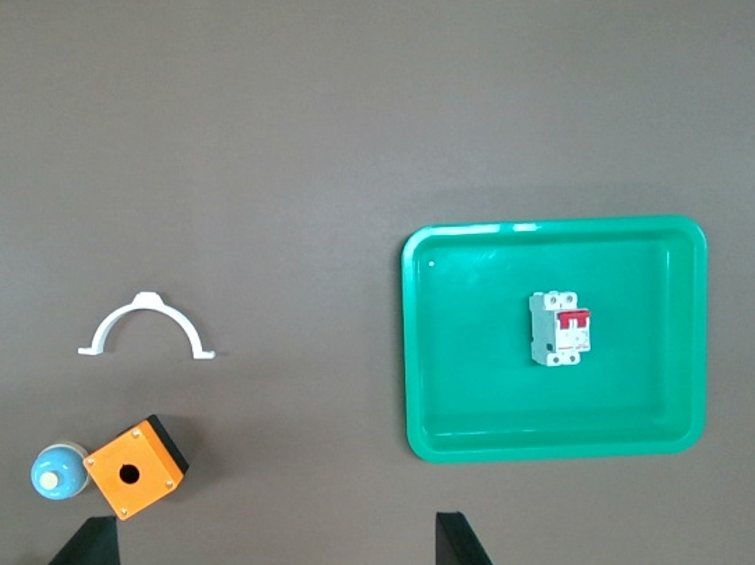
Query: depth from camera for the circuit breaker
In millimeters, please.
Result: 550
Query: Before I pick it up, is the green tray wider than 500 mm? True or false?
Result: False
